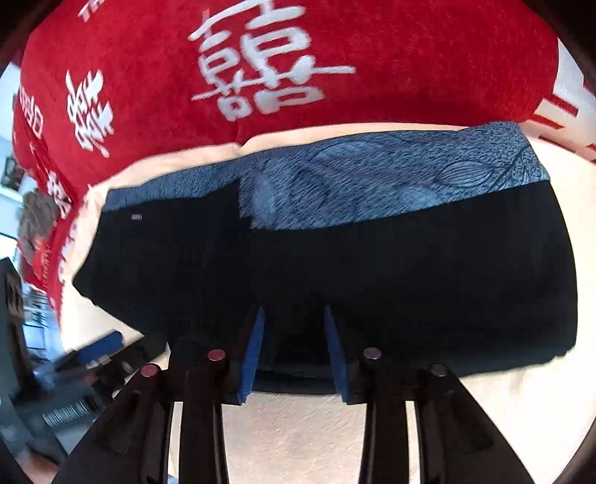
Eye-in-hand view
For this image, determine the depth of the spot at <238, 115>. Somewhere near 21.7 cm.
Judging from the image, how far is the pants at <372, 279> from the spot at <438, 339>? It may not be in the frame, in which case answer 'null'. 5.8 cm
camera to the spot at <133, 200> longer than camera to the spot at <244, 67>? Yes.
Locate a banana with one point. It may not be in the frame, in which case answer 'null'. null
